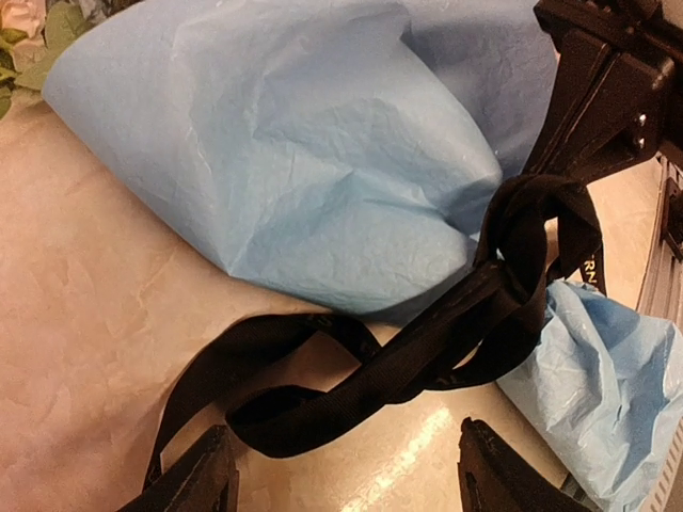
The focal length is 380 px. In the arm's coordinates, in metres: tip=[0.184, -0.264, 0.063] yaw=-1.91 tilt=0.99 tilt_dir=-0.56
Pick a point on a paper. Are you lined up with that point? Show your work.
Paper: at (300, 160)
Going straight down, the gripper lands at: (326, 443)
Error right in the image ≈ -0.013 m
Error up in the image ≈ 0.114 m
Image right, in the arm's axes = (cos(yaw), sin(yaw)) = (cos(-1.91), sin(-1.91)) = (-0.333, -0.943)
Image up, in the arm's axes = (-sin(yaw), cos(yaw)) = (0.943, -0.333)
Move = error right × image right + error up × image up = -0.013 × (-0.333, -0.943) + 0.114 × (0.943, -0.333) = (0.112, -0.026) m
Target = tip + move = (0.184, -0.264) + (0.112, -0.026) = (0.296, -0.290) m
Length of the move = √(0.112² + (-0.026)²) = 0.115 m
Lined up (within 0.02 m)? 0.115 ≥ 0.02, so no
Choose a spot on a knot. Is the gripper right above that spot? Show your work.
Knot: at (518, 229)
Going straight down, the gripper lands at: (326, 443)
Error right in the image ≈ 0.066 m
Error up in the image ≈ 0.072 m
Image right, in the arm's axes = (cos(yaw), sin(yaw)) = (cos(-1.91), sin(-1.91)) = (-0.333, -0.943)
Image up, in the arm's axes = (-sin(yaw), cos(yaw)) = (0.943, -0.333)
Move = error right × image right + error up × image up = 0.066 × (-0.333, -0.943) + 0.072 × (0.943, -0.333) = (0.046, -0.086) m
Target = tip + move = (0.184, -0.264) + (0.046, -0.086) = (0.230, -0.350) m
Length of the move = √(0.046² + (-0.086)²) = 0.098 m
Lined up (within 0.02 m)? 0.098 ≥ 0.02, so no
